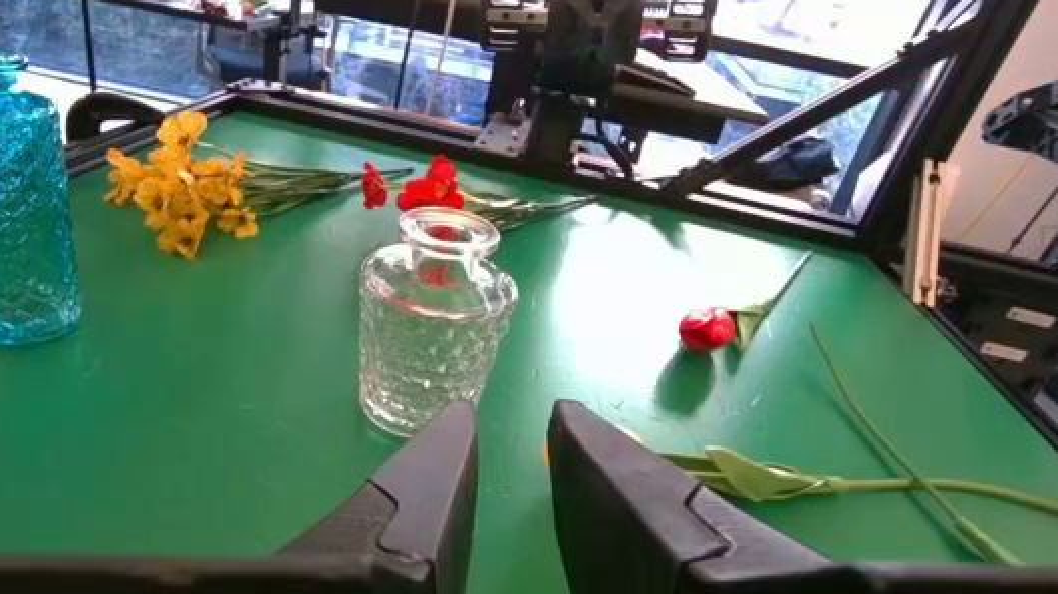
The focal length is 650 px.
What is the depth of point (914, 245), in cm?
64.5
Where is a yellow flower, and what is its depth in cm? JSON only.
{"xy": [235, 221], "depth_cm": 49.2}
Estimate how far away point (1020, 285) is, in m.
0.704
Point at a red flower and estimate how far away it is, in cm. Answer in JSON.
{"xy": [709, 330], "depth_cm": 43.7}
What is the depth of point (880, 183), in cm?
68.3
